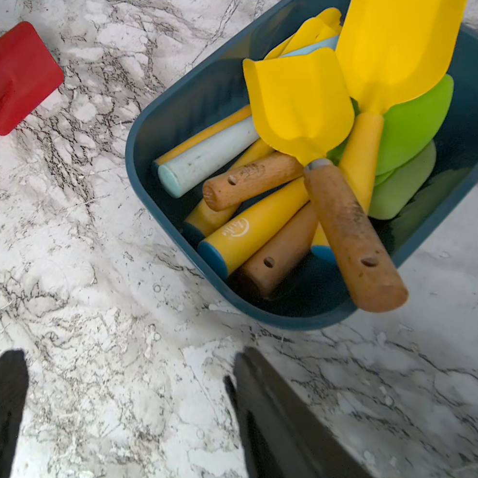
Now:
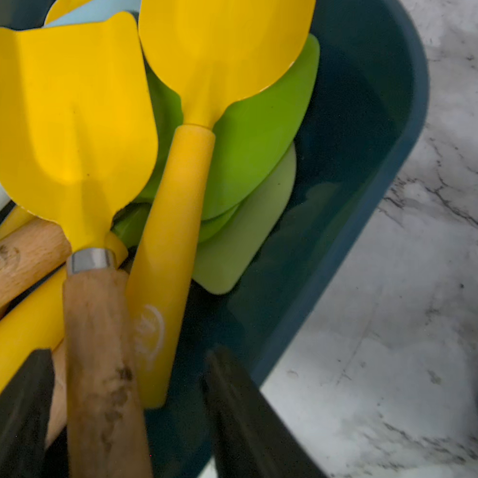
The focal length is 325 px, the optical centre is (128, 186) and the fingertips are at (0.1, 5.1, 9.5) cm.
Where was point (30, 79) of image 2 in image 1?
[267, 83]
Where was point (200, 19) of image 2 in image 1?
[374, 60]
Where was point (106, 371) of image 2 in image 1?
[349, 200]
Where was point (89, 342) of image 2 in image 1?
[335, 190]
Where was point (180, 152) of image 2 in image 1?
[362, 127]
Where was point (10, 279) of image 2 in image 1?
[259, 179]
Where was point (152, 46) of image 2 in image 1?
[344, 68]
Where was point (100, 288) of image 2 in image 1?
[335, 171]
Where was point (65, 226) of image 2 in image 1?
[296, 154]
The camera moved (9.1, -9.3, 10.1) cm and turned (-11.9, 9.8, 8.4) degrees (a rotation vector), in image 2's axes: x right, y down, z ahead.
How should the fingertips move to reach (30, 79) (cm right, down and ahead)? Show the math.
In image 1: (267, 83)
Lens distortion: small
Corrected for the turn = (267, 83) rotated by (11.9, -9.8, -8.4) degrees = (193, -6)
Parallax in x = 193 - 30 = 163 px
Pixels from centre = 193 - 128 = 65 px
Depth = (focal length · move right - pixels from centre · move ahead) / parallax = (325 · 9.1 - 65 · 10.1) / 163 = (2957.5 - 656.5) / 163 = 2301 / 163 = 14.1 cm
Right of the camera ≈ -4.3 cm
Down from the camera ≈ -4.3 cm
From the fingertips = (right, down, depth) - fingertips = (-4.3, -4.3, 14.1) - (0.1, 5.1, 9.5) = (-4.4, -9.4, 4.6) cm
Between the fingers? no
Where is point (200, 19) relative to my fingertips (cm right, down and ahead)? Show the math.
In image 1: (374, 60)
Lens distortion: small
Corrected for the turn = (374, 60) rotated by (11.9, -9.8, -8.4) degrees = (293, -39)
Parallax in x = 293 - 200 = 93 px
Pixels from centre = 293 - 128 = 165 px
Depth = (focal length · move right - pixels from centre · move ahead) / parallax = (325 · 9.1 - 165 · 10.1) / 93 = (2957.5 - 1666.5) / 93 = 1291 / 93 = 13.9 cm
Right of the camera ≈ 3.1 cm
Down from the camera ≈ -6.7 cm
From the fingertips = (right, down, depth) - fingertips = (3.1, -6.7, 13.9) - (0.1, 5.1, 9.5) = (3.0, -11.8, 4.4) cm
Between the fingers? no
